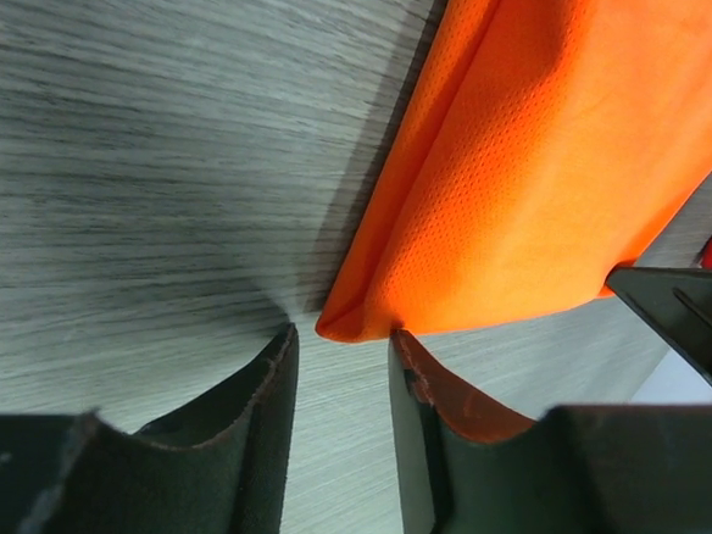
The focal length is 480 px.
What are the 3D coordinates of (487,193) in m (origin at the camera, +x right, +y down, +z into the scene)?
(0.037, -0.021, 0.136)

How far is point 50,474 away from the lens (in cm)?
3.0

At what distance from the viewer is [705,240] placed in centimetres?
41.5

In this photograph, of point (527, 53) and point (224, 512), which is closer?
point (224, 512)

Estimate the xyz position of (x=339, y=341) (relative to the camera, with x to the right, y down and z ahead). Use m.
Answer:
(-0.005, 0.024, 0.153)

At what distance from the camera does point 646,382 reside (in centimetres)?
70.1

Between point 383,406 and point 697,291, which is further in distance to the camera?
point 697,291

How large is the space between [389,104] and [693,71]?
0.136m

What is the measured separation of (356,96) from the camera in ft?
0.384

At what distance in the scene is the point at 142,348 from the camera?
0.393 feet

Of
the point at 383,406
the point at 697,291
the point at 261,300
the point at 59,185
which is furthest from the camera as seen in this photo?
the point at 697,291

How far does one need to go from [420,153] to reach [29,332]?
0.102 meters

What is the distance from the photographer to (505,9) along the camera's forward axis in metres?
0.117

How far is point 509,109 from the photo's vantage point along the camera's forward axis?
123mm

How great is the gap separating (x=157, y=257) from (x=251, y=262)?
25 mm

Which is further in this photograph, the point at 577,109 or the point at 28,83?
the point at 577,109

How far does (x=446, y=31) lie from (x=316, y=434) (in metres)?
0.154

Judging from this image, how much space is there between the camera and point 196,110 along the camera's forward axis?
9.6 centimetres

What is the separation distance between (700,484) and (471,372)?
0.234 m

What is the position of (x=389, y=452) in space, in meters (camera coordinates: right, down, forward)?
(0.018, 0.098, 0.250)

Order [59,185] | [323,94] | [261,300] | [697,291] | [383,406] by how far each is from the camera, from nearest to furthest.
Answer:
[59,185] → [323,94] → [261,300] → [383,406] → [697,291]

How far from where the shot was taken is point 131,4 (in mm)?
80

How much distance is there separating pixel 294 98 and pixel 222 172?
0.023 m
